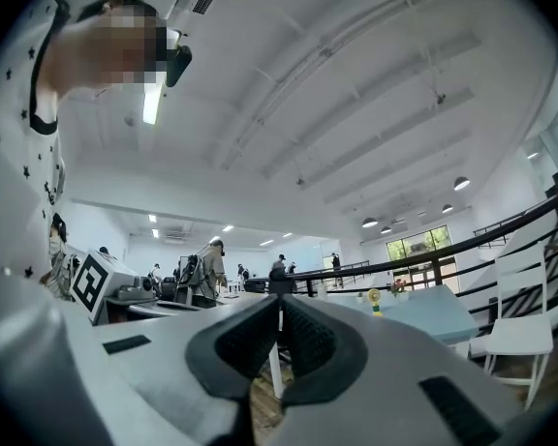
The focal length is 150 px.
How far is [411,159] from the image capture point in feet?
10.599

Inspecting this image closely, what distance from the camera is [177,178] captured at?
2.411 meters

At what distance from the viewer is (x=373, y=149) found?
2.956 meters

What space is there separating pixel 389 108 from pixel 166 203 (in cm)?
462.5

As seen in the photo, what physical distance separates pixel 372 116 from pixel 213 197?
12.028 ft

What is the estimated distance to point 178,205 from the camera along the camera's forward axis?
91.63 inches

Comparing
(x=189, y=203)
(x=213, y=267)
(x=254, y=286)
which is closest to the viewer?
(x=213, y=267)

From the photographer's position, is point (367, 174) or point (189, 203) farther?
point (367, 174)

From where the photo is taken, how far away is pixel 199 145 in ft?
8.031

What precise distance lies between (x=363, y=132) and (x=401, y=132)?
36.78 inches

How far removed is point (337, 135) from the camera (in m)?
2.787

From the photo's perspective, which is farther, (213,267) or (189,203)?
(189,203)

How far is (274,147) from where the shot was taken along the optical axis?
295.0 cm

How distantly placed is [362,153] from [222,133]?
10.602ft

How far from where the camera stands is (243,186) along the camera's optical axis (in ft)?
10.881

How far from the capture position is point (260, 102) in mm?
1728

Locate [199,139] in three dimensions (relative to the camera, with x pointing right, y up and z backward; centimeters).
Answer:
(-149.7, 154.6, -232.1)

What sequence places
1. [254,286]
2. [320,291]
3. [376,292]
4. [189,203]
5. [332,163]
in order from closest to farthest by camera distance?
[376,292]
[320,291]
[189,203]
[254,286]
[332,163]

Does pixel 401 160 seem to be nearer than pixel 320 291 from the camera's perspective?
No

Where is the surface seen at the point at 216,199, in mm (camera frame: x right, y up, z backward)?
(-1272, 470, -2834)

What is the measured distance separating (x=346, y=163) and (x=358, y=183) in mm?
1389

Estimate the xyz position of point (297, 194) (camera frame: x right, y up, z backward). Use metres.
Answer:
(0.587, 0.875, -4.481)

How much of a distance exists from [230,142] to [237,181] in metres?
1.016
